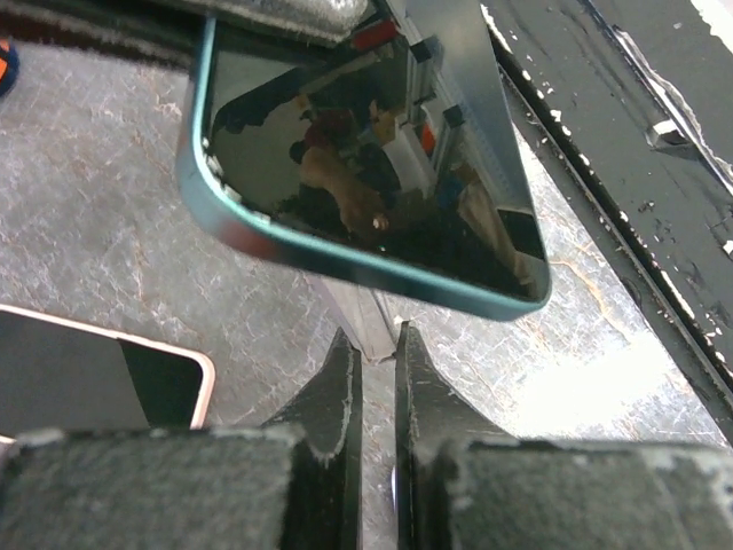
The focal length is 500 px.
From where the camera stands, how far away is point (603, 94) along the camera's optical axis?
299 millimetres

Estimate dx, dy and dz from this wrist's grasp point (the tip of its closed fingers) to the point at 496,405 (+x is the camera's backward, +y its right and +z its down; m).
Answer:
(-0.132, 0.070, 0.056)

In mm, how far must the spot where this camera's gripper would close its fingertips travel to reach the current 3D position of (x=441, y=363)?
148

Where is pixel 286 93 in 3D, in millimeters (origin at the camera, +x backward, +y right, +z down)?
(-73, -12, -27)

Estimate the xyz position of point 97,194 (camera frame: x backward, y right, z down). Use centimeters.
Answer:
(-32.5, -17.3, -5.2)

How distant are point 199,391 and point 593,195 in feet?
0.86

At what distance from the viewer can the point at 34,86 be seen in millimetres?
341

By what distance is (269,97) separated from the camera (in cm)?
7.1

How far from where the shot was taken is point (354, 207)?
0.231ft

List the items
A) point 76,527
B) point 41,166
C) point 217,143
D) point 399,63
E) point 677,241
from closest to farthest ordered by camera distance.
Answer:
point 76,527 < point 217,143 < point 399,63 < point 677,241 < point 41,166

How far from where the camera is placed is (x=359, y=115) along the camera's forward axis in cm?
7.9

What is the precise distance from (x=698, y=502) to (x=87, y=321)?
34.3 cm

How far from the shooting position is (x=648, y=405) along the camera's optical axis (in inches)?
10.73

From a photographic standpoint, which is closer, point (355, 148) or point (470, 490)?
point (470, 490)

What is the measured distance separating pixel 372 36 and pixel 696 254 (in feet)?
0.90

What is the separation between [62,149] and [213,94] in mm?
328

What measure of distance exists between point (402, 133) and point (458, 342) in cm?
22.0

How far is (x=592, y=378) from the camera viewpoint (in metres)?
0.28

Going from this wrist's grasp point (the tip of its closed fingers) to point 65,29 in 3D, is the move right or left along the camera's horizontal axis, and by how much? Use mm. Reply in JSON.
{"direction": "left", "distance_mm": 46}

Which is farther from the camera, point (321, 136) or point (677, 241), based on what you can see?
point (677, 241)

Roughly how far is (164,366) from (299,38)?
10.11 inches

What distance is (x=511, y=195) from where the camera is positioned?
93 millimetres

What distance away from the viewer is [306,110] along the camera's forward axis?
74mm

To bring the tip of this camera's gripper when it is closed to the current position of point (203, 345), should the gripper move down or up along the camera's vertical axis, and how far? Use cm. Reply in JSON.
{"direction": "down", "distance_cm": 2.4}

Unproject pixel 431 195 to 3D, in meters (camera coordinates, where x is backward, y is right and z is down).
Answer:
(-0.081, 0.011, -0.013)

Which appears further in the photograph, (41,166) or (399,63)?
(41,166)

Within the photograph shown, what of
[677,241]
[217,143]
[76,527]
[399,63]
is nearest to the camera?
[76,527]
